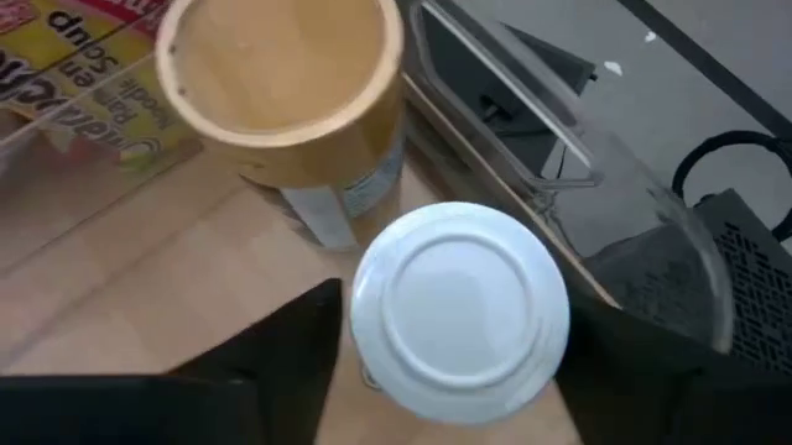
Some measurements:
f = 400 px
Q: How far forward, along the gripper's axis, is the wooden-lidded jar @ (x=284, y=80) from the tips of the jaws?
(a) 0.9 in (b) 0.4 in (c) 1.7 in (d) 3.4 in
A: b
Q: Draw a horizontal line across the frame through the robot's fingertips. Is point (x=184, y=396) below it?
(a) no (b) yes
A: b
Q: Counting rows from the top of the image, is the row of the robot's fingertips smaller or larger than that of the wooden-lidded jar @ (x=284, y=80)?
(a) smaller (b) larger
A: b
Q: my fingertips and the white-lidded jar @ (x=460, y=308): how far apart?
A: 1.0 in
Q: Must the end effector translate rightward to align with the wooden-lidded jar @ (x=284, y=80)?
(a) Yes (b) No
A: b
